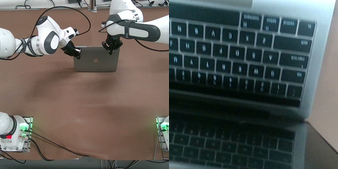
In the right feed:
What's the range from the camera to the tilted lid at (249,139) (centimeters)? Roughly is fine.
About 21 cm from the camera.
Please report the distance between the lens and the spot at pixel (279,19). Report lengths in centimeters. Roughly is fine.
I'd say 27 cm.
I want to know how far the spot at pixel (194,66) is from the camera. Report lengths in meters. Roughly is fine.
Roughly 0.30 m from the viewpoint.
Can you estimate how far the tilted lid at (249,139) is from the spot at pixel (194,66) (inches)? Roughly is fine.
That's roughly 5 in.
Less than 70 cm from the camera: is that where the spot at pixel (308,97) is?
Yep.
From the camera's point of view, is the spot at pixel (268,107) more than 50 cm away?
Nope.
